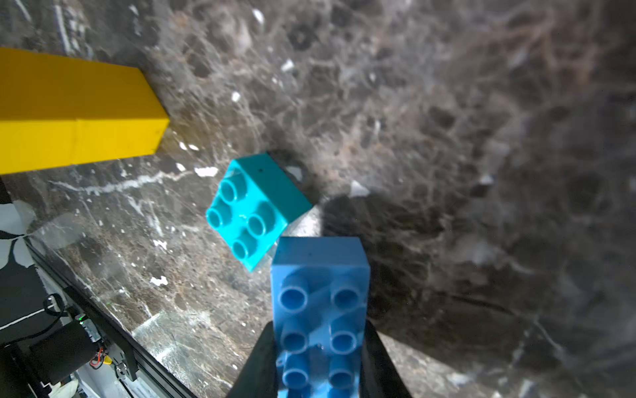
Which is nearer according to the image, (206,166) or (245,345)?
(206,166)

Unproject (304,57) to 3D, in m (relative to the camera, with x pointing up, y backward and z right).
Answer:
(0.049, -0.079, -0.004)

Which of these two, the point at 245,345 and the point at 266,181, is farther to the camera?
the point at 245,345

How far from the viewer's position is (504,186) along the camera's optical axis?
6.3 centimetres

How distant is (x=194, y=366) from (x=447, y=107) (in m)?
0.280

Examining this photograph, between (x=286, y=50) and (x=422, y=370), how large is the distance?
0.432 ft

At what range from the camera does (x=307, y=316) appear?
75mm

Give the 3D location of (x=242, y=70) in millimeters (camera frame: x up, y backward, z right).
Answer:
(52, -93, -30)

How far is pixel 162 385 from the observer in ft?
0.955

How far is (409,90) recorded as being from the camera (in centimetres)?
6.7

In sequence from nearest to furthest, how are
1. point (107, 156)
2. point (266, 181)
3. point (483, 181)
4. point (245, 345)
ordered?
1. point (483, 181)
2. point (266, 181)
3. point (107, 156)
4. point (245, 345)

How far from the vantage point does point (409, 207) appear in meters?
0.077

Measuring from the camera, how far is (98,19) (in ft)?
0.420

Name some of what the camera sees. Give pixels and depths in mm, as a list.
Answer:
- blue brick (320, 303): 74 mm

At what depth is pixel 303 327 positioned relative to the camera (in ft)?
0.241

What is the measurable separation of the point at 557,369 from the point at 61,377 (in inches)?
20.69

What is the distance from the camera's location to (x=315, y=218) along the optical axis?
97mm

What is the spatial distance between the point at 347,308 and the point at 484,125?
6.3 cm
